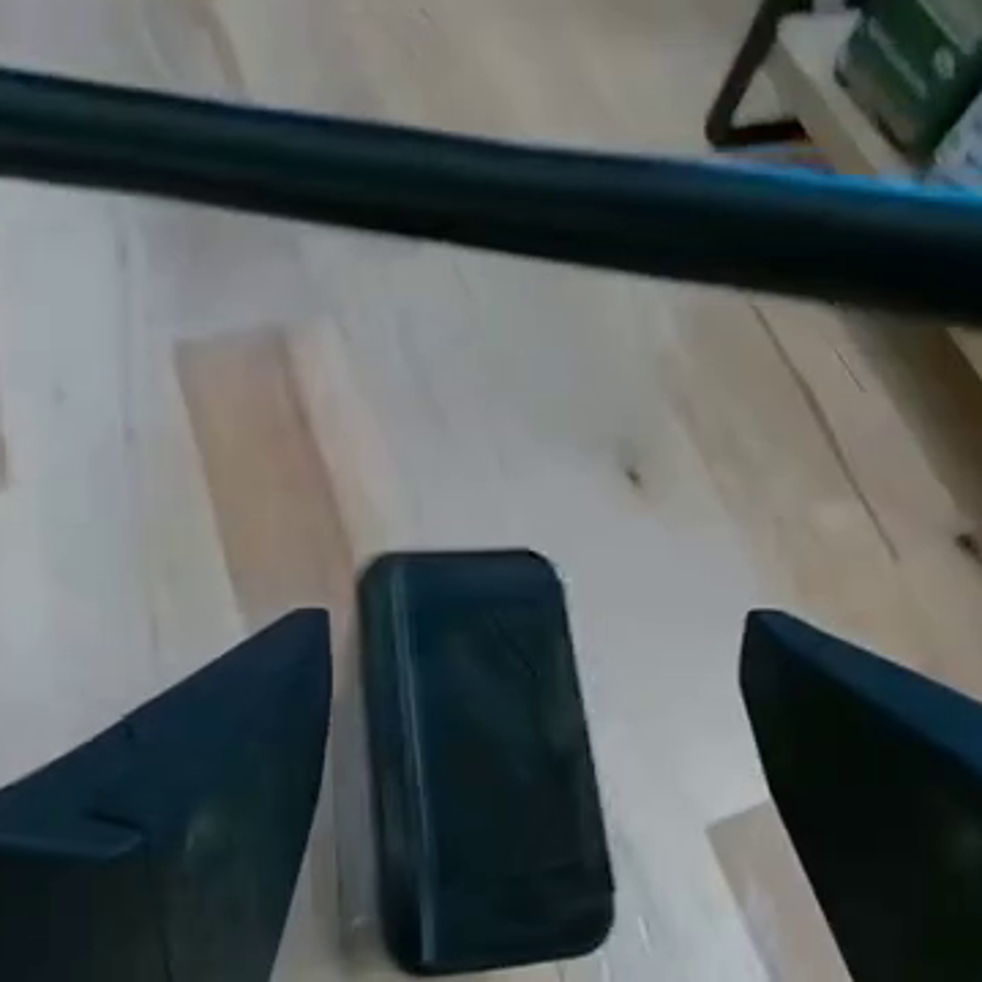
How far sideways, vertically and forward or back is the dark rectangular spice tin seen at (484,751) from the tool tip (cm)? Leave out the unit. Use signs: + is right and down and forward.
-0.7, 2.0, 0.6
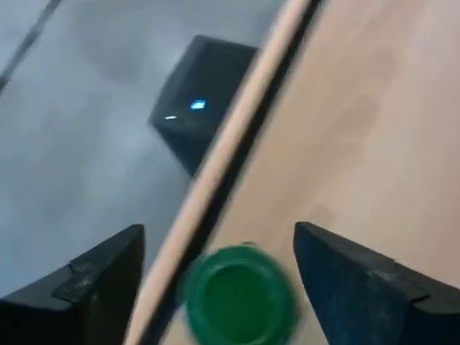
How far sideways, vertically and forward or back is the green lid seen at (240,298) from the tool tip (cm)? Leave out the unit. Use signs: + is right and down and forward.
1.0, 2.8, 0.2
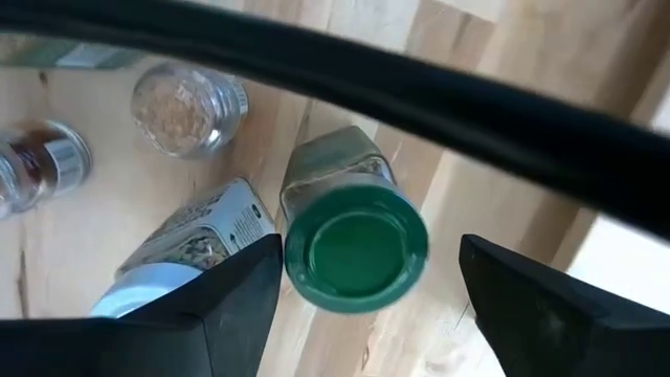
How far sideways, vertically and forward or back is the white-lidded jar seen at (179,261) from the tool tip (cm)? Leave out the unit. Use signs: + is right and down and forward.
-6.6, 0.8, 0.5
